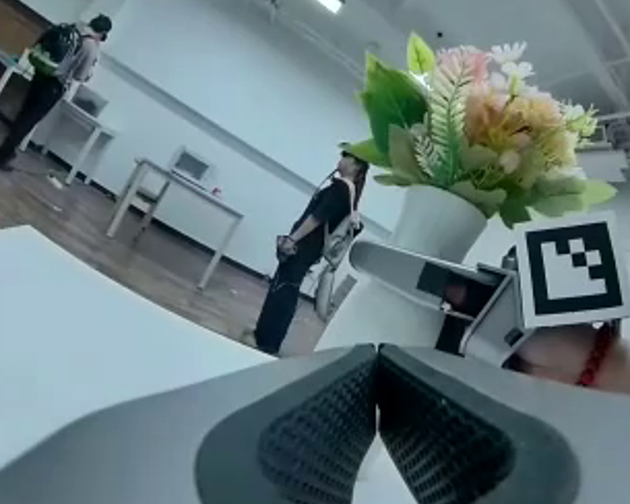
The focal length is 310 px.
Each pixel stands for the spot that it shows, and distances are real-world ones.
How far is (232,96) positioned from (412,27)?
236.8cm

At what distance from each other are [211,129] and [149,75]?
107.5cm

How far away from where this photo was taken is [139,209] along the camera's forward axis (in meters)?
3.837

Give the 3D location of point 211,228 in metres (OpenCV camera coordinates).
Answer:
(-1.330, -0.280, 4.037)

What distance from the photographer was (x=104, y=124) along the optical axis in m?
3.254

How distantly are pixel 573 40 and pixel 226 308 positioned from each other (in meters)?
3.714

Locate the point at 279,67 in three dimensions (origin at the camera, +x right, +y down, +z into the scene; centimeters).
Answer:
(-53.6, -239.1, 368.1)

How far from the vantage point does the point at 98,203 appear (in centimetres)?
325.5

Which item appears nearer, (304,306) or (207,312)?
(207,312)

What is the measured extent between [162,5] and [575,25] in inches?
183.99

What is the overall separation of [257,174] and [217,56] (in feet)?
5.334

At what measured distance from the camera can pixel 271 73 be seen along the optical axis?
12.103 feet

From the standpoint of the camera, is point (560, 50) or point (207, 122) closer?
point (560, 50)

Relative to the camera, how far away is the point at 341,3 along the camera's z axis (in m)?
2.286

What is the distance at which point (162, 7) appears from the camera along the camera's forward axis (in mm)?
3189

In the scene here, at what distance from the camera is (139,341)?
310 mm

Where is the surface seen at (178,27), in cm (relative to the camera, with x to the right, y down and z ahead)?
(-188.1, -275.6, 331.4)

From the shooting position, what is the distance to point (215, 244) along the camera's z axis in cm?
409.6

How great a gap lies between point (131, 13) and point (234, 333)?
4093mm

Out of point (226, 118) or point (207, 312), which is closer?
point (207, 312)

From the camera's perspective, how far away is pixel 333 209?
6.835 ft
